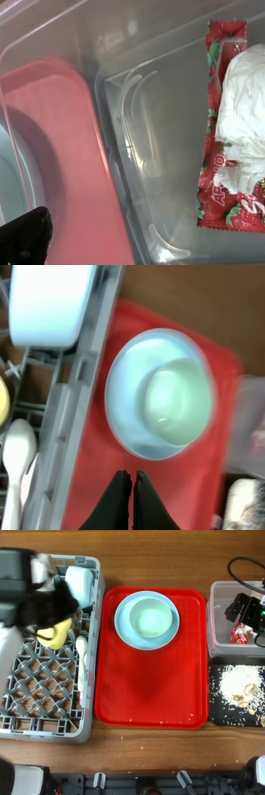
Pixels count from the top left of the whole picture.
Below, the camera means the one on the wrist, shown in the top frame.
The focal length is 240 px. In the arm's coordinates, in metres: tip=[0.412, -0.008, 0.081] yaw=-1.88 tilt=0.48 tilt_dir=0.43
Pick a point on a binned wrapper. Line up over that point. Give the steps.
Binned wrapper: pixel (241, 210)
Where the gripper would land: (200, 175)
Offset right in the image ≈ 0.028 m
Offset up in the image ≈ -0.021 m
Image right, in the arm's axes = (cos(yaw), sin(yaw)) = (cos(-1.88), sin(-1.88)) = (-0.304, -0.953)
Image up, in the arm's axes = (-sin(yaw), cos(yaw)) = (0.953, -0.304)
Move = offset right * image right + offset up * image up = 0.028 * (-0.304, -0.953) + (-0.021) * (0.953, -0.304) = (-0.029, -0.020) m
Goal = tip + move = (0.412, -0.008) + (-0.029, -0.020) = (0.383, -0.028) m
Length of the move = sqrt((-0.029)^2 + (-0.020)^2) = 0.035 m
Lined up before the move (within 0.02 m)? 0.035 >= 0.02, so no
